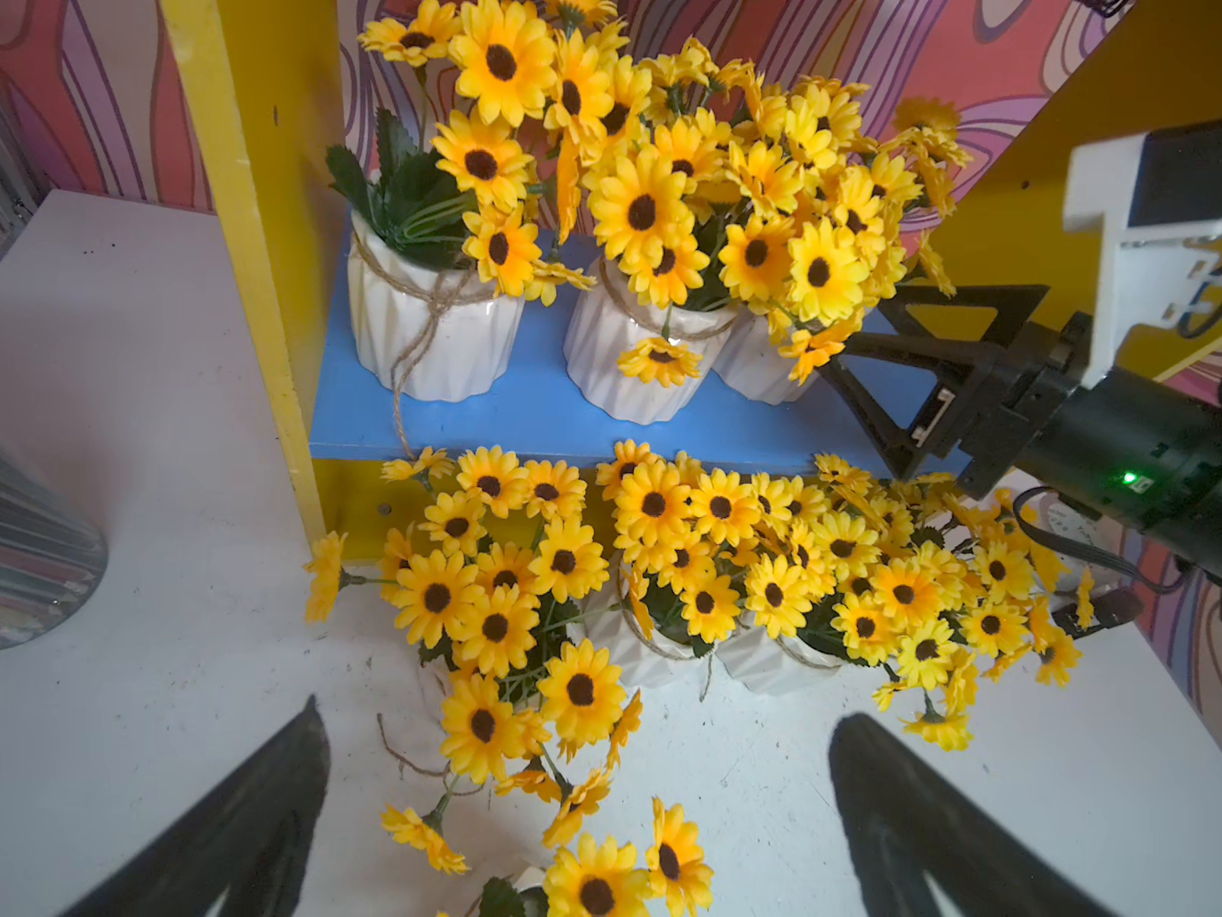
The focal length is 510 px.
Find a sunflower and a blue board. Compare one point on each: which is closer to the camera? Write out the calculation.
Sunflower: pixel (504, 49), depth ≈ 17.0 cm
Blue board: pixel (535, 415), depth ≈ 29.9 cm
Depths: 17.0 < 29.9
Closer to the camera: sunflower
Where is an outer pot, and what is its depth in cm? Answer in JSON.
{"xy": [468, 354], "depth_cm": 26.0}
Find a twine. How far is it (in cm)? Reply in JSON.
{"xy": [443, 300], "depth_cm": 23.1}
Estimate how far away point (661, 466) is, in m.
0.249
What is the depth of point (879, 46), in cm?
51.8
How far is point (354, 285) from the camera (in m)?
0.242
